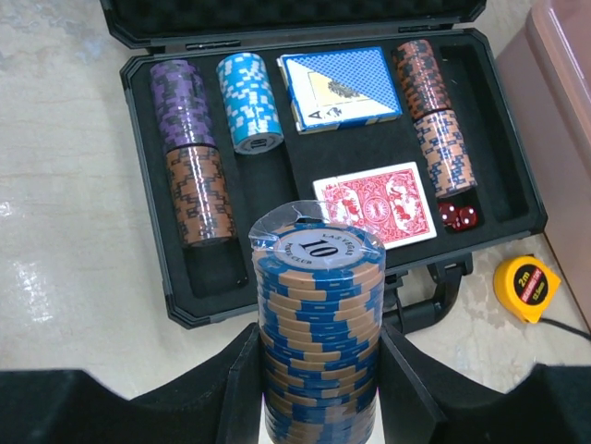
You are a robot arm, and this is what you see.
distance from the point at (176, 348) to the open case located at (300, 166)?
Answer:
17.5 cm.
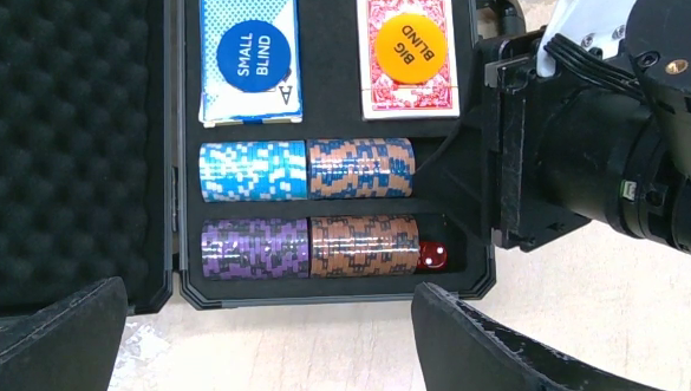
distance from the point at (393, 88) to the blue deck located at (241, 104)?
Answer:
10.2 cm.
